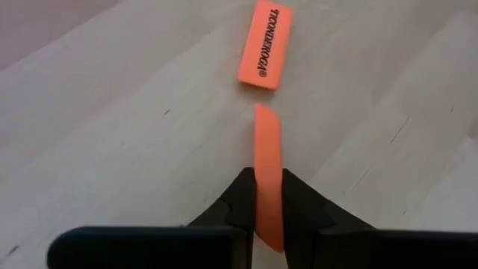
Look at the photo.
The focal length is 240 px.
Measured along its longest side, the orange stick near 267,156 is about 5.5 centimetres.
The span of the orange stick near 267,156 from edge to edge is 1.0 centimetres.
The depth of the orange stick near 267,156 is 9.8 centimetres.
